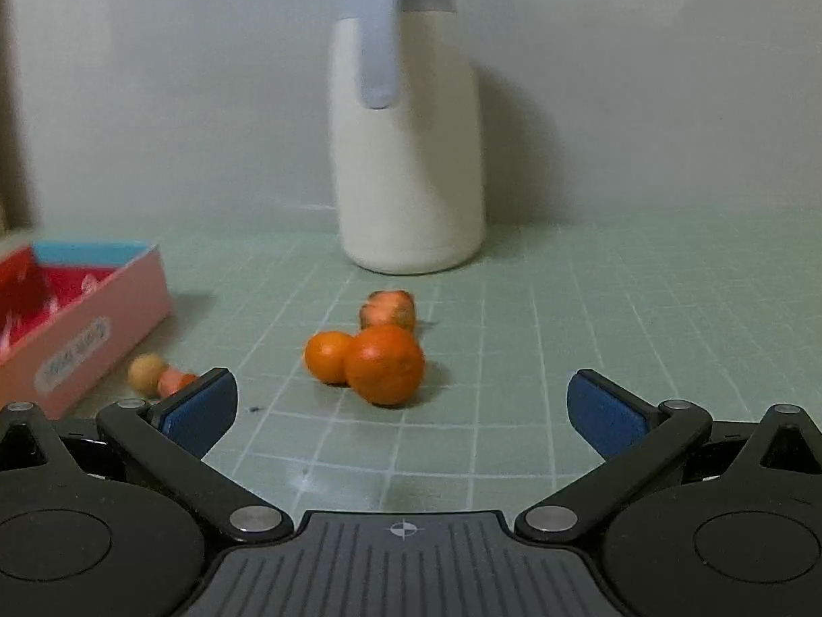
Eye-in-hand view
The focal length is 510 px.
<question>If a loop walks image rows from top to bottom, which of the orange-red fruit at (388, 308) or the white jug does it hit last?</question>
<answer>The orange-red fruit.</answer>
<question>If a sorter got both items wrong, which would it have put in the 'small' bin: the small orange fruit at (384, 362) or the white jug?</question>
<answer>The white jug.</answer>
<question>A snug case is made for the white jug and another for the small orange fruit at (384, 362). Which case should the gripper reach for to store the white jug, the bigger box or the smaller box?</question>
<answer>The bigger box.</answer>
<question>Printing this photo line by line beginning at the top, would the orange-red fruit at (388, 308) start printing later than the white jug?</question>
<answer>Yes.</answer>
